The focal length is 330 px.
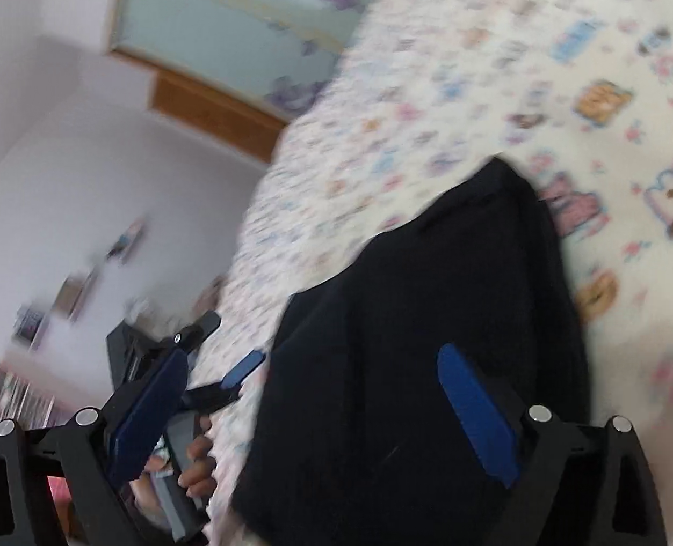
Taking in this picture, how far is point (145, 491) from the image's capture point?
8.60 inches

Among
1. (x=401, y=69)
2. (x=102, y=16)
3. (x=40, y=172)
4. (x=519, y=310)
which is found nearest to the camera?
(x=519, y=310)

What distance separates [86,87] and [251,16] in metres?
2.523

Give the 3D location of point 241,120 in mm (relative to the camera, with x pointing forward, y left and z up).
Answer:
(2872, 900, 1473)

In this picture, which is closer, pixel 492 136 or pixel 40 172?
pixel 492 136

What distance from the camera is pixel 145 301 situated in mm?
2075

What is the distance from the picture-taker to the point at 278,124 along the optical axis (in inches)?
90.62

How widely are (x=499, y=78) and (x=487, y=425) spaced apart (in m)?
0.243

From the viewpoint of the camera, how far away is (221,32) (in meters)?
1.703

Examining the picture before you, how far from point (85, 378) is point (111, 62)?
9.791ft

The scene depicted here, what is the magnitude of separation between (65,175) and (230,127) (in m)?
1.736

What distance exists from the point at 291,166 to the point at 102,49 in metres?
2.372

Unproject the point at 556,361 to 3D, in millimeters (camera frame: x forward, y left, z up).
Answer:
(103, -84, -35)

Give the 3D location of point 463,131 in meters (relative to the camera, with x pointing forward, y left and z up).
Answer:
(0.231, -0.102, 0.109)

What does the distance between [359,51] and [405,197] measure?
2.826 feet

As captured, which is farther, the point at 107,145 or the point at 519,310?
the point at 107,145

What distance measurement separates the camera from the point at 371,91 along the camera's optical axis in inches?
23.80

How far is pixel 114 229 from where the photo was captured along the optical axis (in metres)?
2.320

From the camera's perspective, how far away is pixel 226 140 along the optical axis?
3189mm

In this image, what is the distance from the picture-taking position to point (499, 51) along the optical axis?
209 mm

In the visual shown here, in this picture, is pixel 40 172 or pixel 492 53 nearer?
pixel 492 53

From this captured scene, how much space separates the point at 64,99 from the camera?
233.2 cm

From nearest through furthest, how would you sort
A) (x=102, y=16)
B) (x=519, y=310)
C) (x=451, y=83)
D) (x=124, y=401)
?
1. (x=124, y=401)
2. (x=519, y=310)
3. (x=451, y=83)
4. (x=102, y=16)
